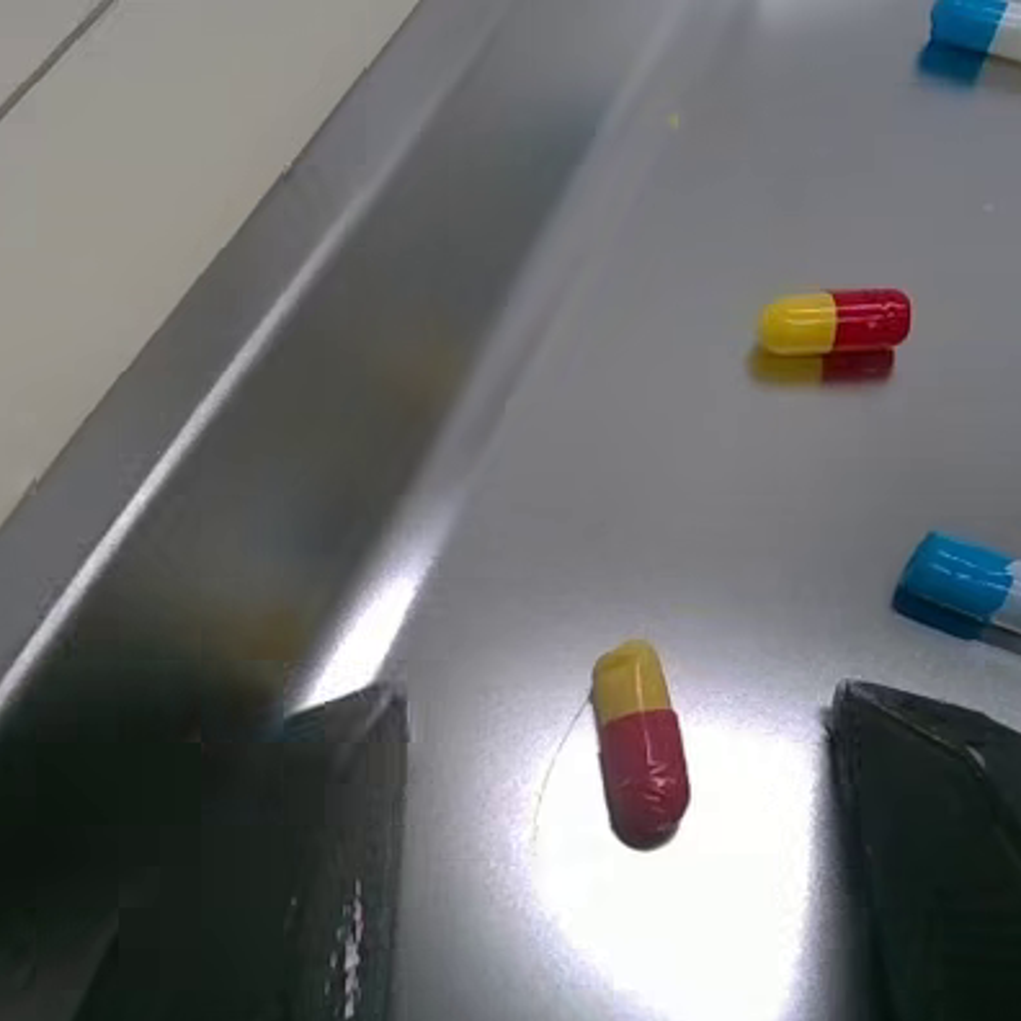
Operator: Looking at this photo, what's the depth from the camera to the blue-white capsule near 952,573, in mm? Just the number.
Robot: 104
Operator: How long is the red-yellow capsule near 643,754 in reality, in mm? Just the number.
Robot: 20
